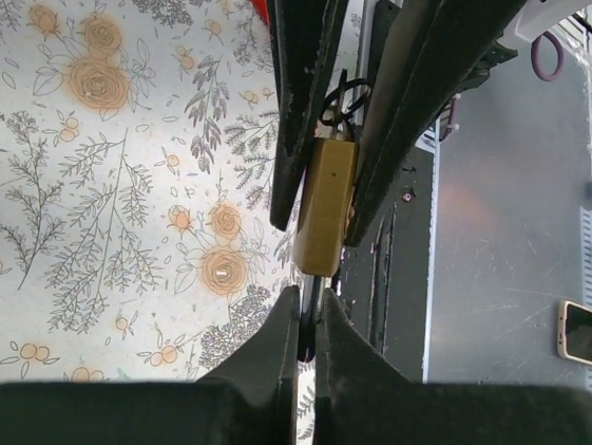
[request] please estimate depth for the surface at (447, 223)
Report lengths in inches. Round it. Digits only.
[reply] 21
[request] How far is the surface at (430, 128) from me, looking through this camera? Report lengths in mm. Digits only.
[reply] 543
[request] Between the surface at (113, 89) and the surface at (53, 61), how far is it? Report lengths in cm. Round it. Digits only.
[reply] 4
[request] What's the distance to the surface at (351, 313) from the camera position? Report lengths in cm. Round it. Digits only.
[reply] 44
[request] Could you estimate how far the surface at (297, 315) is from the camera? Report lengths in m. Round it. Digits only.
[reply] 0.11
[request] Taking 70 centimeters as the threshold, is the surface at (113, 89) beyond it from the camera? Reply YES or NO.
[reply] NO
